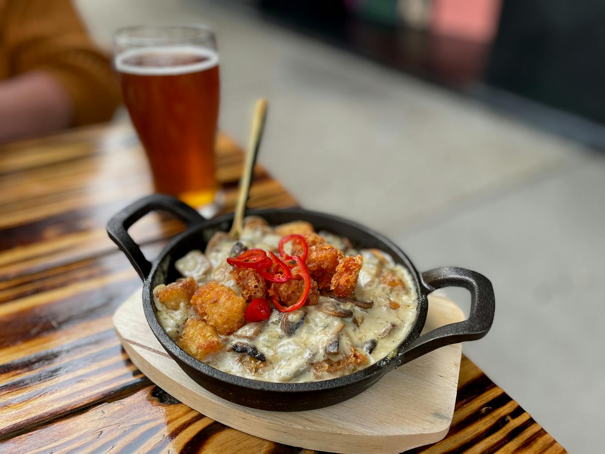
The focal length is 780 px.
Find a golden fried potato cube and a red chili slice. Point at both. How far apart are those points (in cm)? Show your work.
Golden fried potato cube: at (220, 307), depth ≈ 46.9 cm
Red chili slice: at (305, 289), depth ≈ 47.0 cm
Offset in the image plane ≈ 5.2 cm
Depth offset = 47.0 - 46.9 = 0.1 cm
Straight-line distance = sqrt(offset in the image plane^2 + depth offset^2) = sqrt(5.2^2 + 0.1^2) = 5.2 cm
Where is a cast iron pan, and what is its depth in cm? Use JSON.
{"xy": [316, 388], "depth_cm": 42.0}
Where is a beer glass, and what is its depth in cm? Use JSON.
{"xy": [173, 104], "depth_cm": 61.0}
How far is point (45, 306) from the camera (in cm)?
55.2
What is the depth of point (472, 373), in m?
0.492
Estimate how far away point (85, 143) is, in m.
0.783
